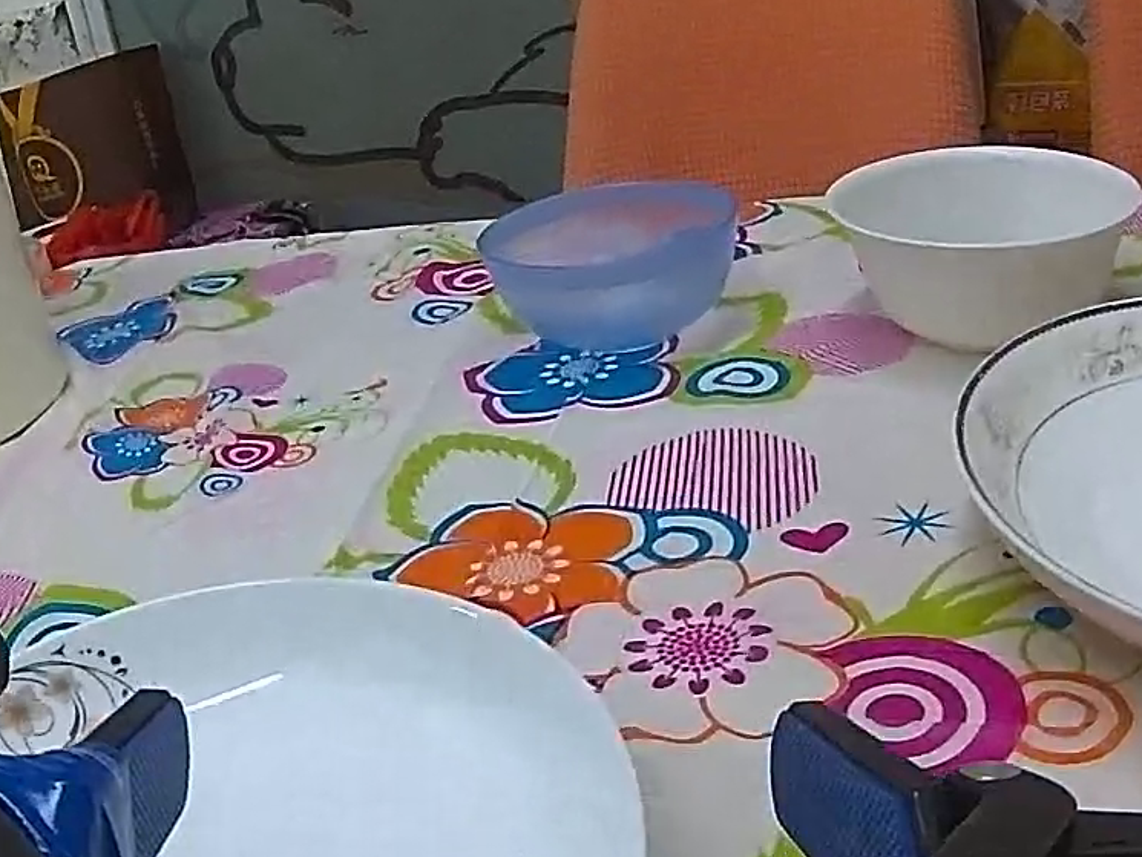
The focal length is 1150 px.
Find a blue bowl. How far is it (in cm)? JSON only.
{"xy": [666, 270], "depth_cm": 38.6}
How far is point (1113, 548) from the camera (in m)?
0.258
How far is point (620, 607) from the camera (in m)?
0.285
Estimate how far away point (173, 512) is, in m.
0.379
